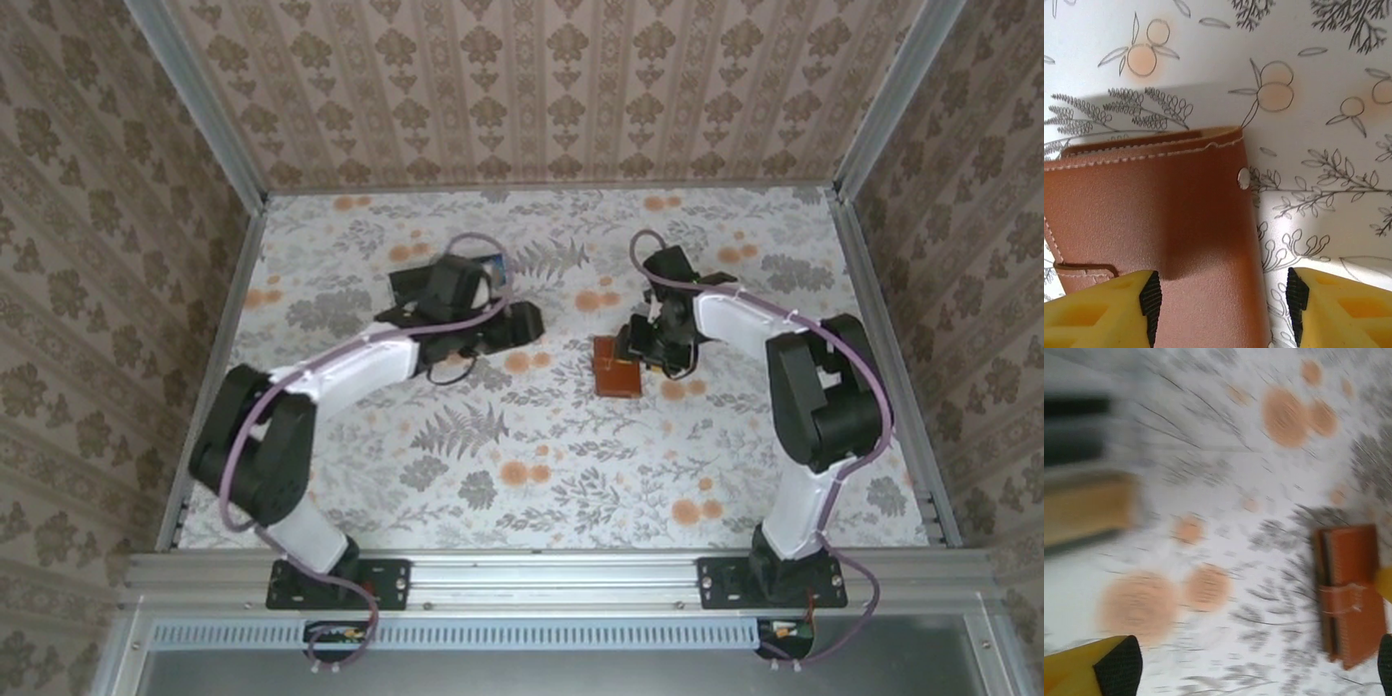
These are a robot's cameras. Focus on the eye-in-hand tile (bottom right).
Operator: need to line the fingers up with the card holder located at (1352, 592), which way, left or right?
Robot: right
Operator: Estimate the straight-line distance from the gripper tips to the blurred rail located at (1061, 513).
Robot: 9.4cm
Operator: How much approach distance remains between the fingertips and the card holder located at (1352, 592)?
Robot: 12.1cm
